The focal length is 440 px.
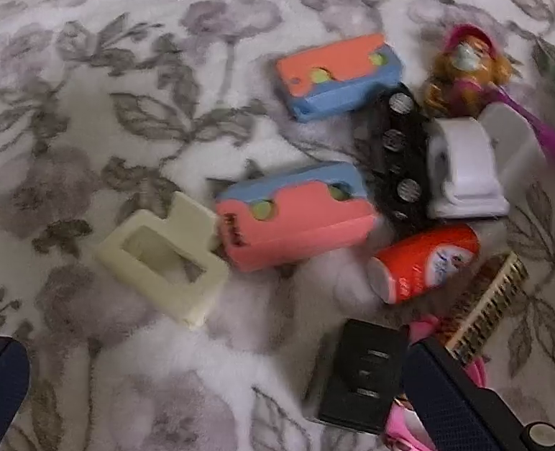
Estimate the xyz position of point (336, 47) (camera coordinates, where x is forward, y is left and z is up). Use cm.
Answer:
(23.2, -3.5, 9.8)

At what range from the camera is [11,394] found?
0.289 ft

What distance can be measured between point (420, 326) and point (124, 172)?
0.549 feet

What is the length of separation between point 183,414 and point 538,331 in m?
0.18

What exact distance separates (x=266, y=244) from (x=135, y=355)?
0.08 meters

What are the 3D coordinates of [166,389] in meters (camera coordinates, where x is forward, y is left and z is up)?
(0.185, 0.048, -0.075)

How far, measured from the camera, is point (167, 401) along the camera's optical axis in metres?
0.18

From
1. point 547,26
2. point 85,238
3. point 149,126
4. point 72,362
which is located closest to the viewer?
point 72,362

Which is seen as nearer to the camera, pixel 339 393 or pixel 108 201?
pixel 339 393

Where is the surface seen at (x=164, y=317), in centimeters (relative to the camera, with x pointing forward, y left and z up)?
(19.8, 5.2, -4.3)

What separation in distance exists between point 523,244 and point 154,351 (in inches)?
7.67

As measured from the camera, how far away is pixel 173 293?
17.5 cm

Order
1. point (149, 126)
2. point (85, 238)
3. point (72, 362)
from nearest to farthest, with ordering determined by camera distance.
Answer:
1. point (72, 362)
2. point (85, 238)
3. point (149, 126)

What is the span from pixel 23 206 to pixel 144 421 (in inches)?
5.36

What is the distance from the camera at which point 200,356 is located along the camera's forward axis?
0.19 metres

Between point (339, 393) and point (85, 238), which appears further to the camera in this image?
point (85, 238)

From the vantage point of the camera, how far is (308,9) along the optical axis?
269 mm

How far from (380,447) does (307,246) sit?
98mm

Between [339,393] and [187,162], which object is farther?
[187,162]

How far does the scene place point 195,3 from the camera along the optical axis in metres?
0.27

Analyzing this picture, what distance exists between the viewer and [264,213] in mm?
197

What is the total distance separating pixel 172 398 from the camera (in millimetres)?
184

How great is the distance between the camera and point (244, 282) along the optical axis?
8.04 inches
